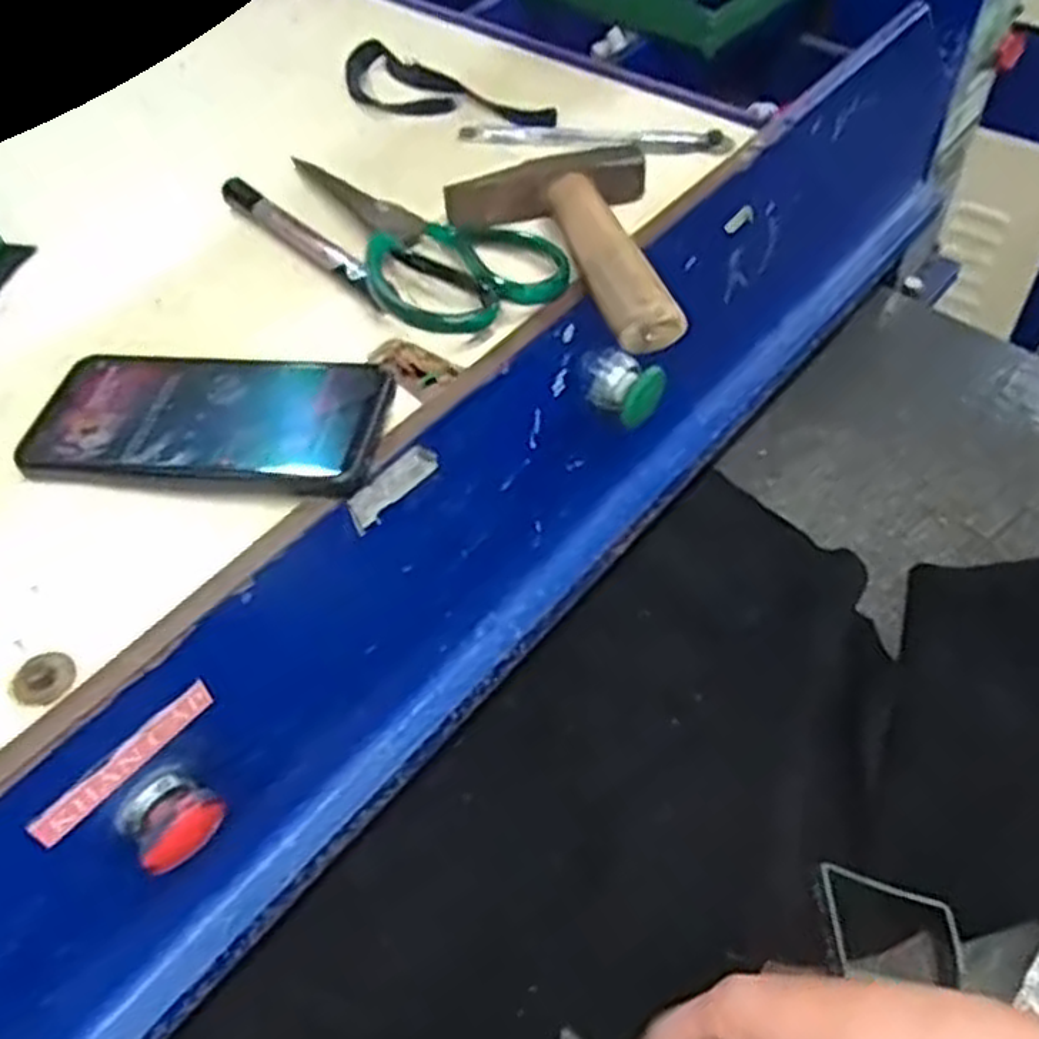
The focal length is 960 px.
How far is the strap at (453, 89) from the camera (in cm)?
61.4
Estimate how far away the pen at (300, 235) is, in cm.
52.5
